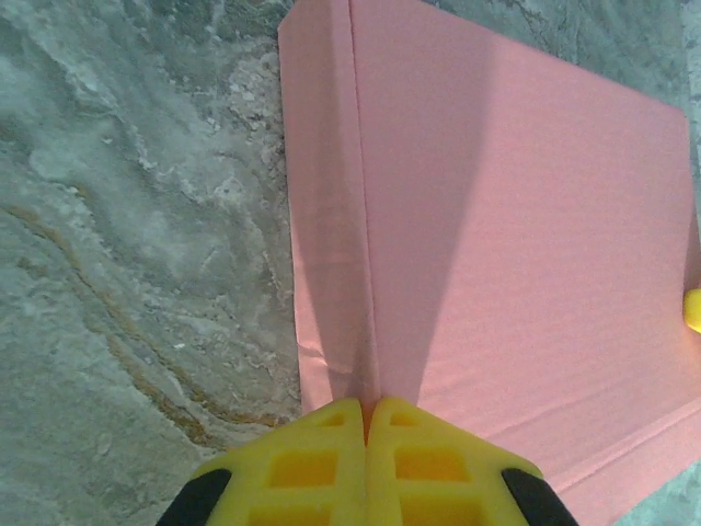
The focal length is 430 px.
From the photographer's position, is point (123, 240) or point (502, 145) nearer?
point (123, 240)

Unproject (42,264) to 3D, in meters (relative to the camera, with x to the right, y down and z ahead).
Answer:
(-0.057, 0.000, 0.077)

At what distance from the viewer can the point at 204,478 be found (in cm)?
6.1

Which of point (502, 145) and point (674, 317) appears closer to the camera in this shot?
point (502, 145)

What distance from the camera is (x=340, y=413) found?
0.082 metres

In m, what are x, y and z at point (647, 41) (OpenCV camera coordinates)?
(0.244, -0.186, 0.355)

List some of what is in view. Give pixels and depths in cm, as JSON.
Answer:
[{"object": "flat pink thin-cardboard box", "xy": [515, 242], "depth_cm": 12.3}]

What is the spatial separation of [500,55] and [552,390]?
0.102m

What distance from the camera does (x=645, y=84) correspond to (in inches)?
13.58

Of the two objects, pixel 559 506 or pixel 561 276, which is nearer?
pixel 559 506

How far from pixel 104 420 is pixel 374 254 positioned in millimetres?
62

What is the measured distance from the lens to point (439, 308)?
0.103 meters

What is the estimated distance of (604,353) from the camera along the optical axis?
0.499 feet

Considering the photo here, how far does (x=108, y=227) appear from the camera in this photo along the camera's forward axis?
85 millimetres

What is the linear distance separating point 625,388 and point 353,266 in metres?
0.133

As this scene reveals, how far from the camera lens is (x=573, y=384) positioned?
140 millimetres

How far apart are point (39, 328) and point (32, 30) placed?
0.179 ft

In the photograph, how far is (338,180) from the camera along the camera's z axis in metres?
0.092
